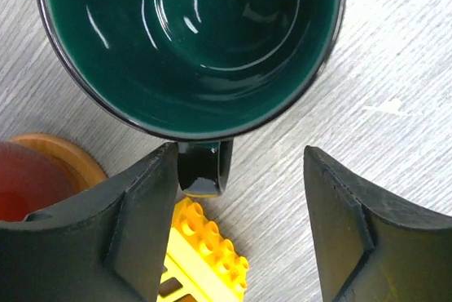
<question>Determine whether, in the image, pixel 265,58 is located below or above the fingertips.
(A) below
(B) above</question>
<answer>(B) above</answer>
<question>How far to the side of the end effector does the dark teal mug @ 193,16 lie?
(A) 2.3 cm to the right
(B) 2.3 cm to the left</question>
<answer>(B) 2.3 cm to the left</answer>
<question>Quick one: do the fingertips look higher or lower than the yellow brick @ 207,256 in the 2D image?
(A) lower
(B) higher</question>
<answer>(B) higher</answer>
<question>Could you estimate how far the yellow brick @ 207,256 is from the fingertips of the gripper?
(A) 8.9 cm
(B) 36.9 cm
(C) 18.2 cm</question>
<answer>(A) 8.9 cm</answer>
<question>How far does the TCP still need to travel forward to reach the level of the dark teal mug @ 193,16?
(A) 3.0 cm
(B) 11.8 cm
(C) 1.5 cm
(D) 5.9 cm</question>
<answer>(D) 5.9 cm</answer>
